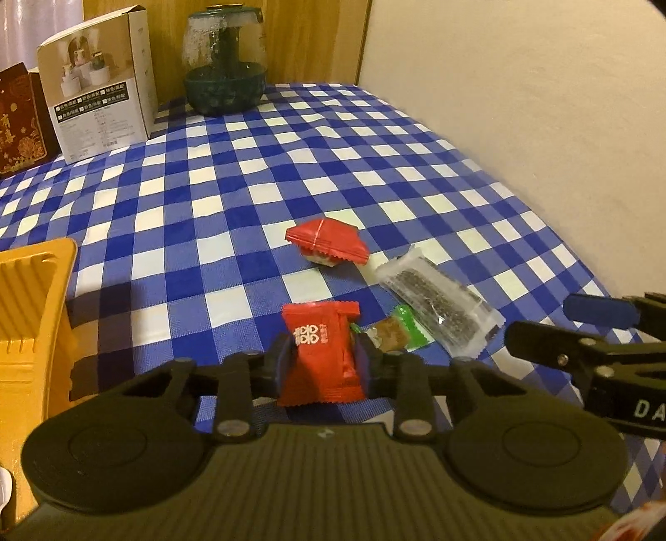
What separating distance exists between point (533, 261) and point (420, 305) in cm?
16.1

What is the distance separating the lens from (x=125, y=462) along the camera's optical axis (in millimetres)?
42

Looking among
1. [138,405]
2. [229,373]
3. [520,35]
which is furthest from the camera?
[520,35]

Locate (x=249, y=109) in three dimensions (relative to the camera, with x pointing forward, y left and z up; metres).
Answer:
(0.414, 0.110, 0.228)

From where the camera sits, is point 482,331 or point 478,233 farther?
point 478,233

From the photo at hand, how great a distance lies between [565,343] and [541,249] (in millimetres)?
212

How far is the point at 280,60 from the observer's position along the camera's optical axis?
1.550 feet

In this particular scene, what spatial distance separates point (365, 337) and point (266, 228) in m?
0.142

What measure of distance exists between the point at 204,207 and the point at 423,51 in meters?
0.409

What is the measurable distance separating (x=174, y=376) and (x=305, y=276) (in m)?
0.144

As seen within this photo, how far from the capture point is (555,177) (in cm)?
27.6

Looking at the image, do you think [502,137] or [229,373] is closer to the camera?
[229,373]

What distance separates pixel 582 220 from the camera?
255 mm

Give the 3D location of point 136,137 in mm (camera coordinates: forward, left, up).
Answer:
(330, 246, 164)

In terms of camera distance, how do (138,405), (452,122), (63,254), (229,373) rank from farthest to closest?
(452,122), (63,254), (229,373), (138,405)

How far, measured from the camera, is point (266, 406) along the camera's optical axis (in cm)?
14.7

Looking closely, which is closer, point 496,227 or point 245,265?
point 245,265

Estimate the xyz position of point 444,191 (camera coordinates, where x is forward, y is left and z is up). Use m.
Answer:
(0.315, -0.132, 0.078)

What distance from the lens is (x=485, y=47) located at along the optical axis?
11.52 inches

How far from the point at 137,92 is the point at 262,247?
0.276 meters

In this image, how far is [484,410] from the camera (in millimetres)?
61

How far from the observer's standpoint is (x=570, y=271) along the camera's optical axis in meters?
0.250

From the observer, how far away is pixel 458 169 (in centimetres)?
35.6
